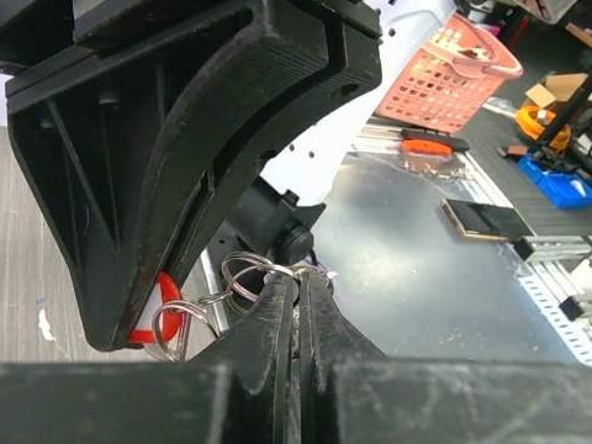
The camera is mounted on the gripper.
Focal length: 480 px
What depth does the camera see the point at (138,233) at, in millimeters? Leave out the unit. 129
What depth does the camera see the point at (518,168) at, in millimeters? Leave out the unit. 3111
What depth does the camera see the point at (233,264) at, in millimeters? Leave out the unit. 506
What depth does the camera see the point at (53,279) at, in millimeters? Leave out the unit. 451
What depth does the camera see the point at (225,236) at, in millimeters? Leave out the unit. 551
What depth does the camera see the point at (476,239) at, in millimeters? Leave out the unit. 745
